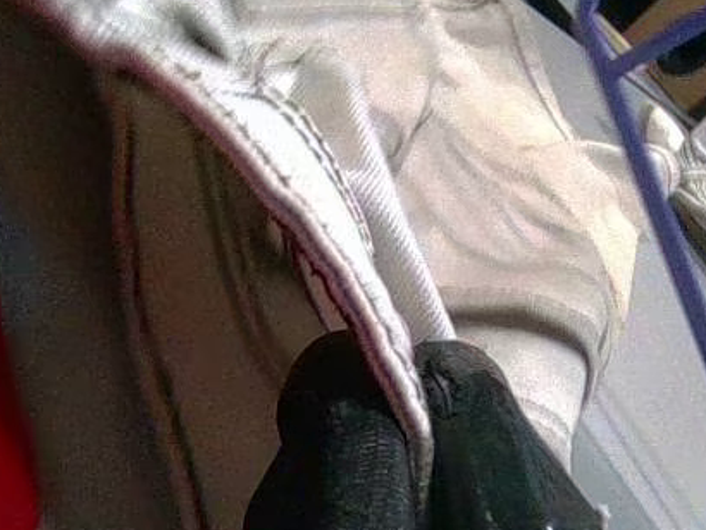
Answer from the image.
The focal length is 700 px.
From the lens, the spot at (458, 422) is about 7 cm away.
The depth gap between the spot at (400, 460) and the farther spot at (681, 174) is 52 cm.
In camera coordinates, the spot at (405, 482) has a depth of 6 cm.
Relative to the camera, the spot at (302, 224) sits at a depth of 7 cm.
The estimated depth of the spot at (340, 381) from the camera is 7 cm.
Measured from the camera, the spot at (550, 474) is 6 cm away.
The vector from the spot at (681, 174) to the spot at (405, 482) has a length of 59 cm.
